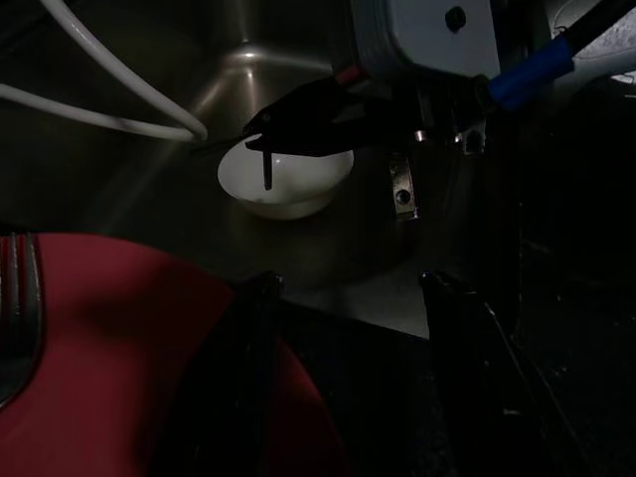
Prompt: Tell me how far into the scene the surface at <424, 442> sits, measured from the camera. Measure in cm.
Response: ~10.8 centimeters

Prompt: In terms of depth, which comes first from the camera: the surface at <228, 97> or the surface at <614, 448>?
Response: the surface at <614, 448>

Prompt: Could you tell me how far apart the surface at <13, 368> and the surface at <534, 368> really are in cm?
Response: ~14.2 centimeters

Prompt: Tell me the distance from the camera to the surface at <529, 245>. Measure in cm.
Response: ~14.7 centimeters

